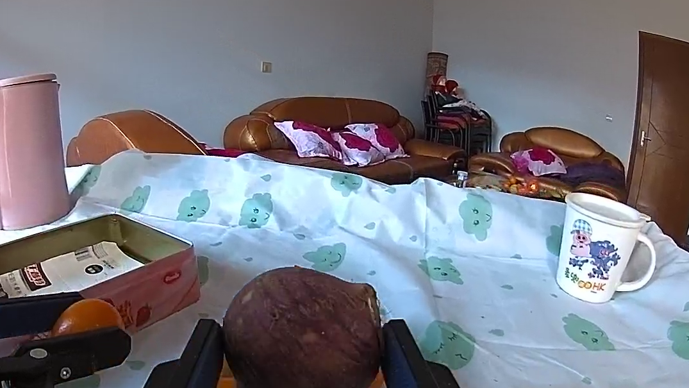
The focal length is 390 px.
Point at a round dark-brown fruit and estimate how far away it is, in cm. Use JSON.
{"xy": [304, 356], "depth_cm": 9.9}
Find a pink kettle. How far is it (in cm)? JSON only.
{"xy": [21, 151], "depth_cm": 43.9}
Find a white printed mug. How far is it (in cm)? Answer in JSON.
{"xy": [598, 257], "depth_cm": 30.9}
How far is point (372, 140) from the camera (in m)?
3.12
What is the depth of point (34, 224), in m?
0.47
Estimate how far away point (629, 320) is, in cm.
27.9
